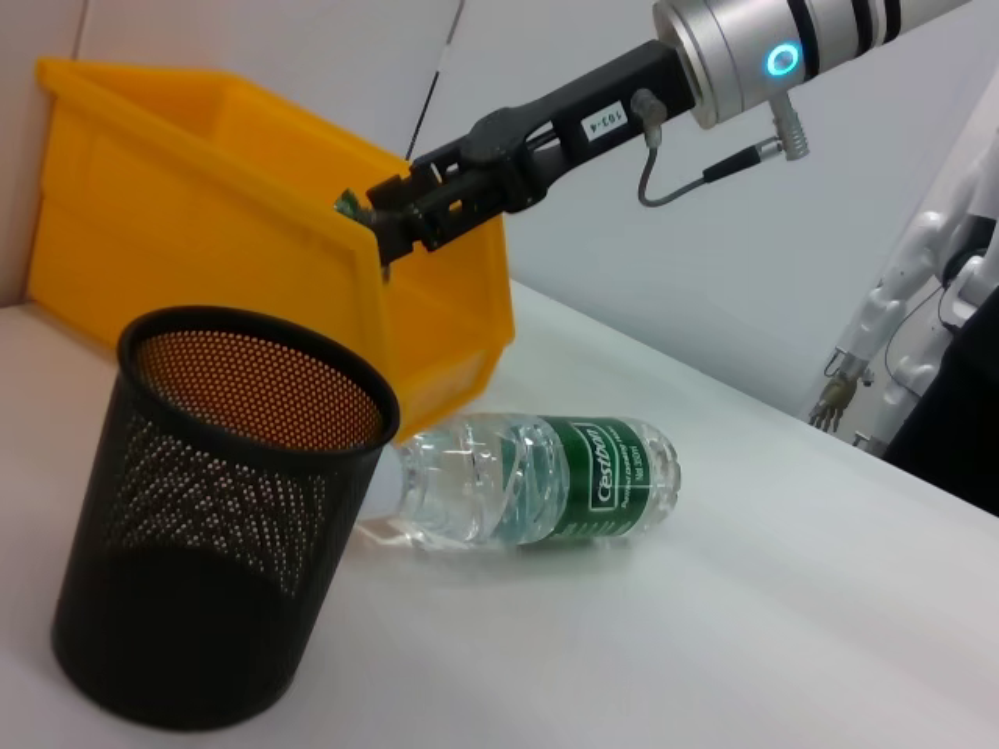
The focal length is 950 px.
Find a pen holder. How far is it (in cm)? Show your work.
Position in the image: (220, 532)
Endpoints: (86, 492), (343, 552)
Size in pixels = sqrt((343 - 86)^2 + (552 - 492)^2) = 264 px
Real size: about 7.7 cm
Distance from the camera = focal length * real size / size in pixels = 950 * 7.7 / 264 = 27.7 cm
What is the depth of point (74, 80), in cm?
41.8
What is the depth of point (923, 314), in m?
2.30
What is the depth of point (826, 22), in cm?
42.3
